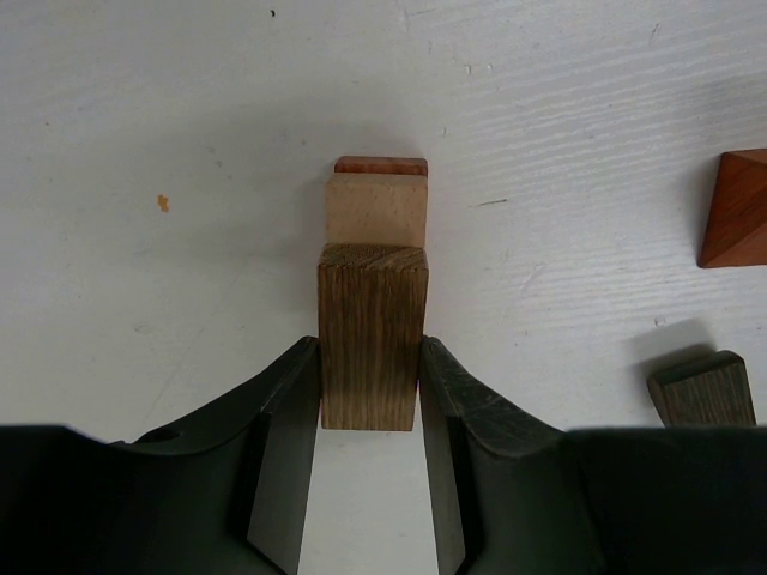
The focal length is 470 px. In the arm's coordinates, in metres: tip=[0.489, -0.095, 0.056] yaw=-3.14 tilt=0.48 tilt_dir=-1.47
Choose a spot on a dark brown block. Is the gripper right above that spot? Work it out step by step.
Dark brown block: at (372, 284)
Where the gripper would land: (368, 345)
Error right in the image ~ 0.002 m
Error up in the image ~ 0.026 m
Image right, in the arm's axes = (cos(yaw), sin(yaw)) = (cos(-3.14), sin(-3.14)) = (-1.000, -0.002)
Image up, in the arm's axes = (-sin(yaw), cos(yaw)) = (0.002, -1.000)
Move = error right * image right + error up * image up = 0.002 * (-1.000, -0.002) + 0.026 * (0.002, -1.000) = (-0.002, -0.026) m
New position = tip + move = (0.489, -0.095) + (-0.002, -0.026) = (0.487, -0.121) m
Distance to move = sqrt((-0.002)**2 + (-0.026)**2) = 0.026 m
Lined up (within 0.02 m)? 0.026 >= 0.02, so no
